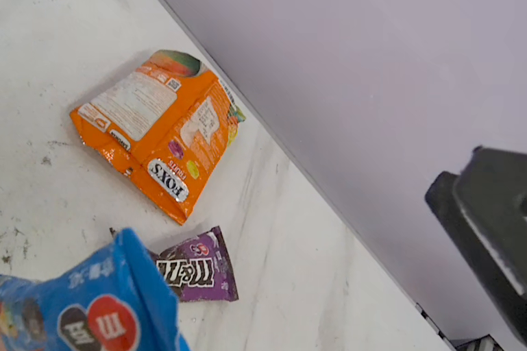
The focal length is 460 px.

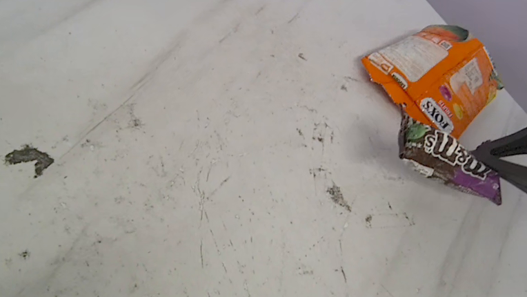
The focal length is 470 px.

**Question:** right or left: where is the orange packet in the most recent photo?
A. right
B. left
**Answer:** A

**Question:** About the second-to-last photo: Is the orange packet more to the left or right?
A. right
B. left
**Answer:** B

